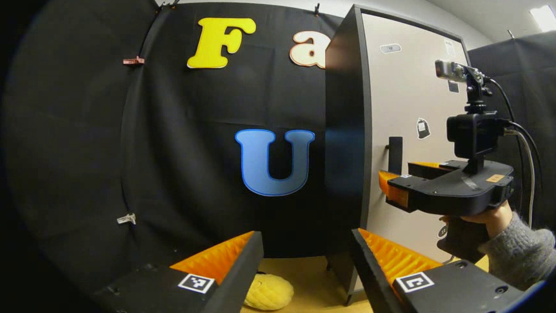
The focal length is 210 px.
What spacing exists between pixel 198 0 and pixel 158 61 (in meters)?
0.472

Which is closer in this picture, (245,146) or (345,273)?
(345,273)

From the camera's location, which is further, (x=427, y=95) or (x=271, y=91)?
(x=271, y=91)

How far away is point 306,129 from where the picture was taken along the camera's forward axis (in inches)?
33.62

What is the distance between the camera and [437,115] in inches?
14.11

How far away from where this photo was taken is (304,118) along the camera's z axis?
85.1 centimetres

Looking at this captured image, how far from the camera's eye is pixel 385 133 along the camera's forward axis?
36.8 cm

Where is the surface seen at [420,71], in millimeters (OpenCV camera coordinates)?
(325, -215, 350)

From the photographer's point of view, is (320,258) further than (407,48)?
Yes

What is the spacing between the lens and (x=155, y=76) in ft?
2.373

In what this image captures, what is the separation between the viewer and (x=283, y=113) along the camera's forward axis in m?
0.838

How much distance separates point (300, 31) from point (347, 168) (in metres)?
0.824

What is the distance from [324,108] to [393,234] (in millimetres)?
656

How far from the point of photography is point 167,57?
728 millimetres

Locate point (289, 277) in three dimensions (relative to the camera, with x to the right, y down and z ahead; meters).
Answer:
(0.029, 0.546, 0.684)

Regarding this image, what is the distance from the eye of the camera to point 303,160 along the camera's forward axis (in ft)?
2.808

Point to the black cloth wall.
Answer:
(87,145)

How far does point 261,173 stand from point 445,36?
0.854 meters
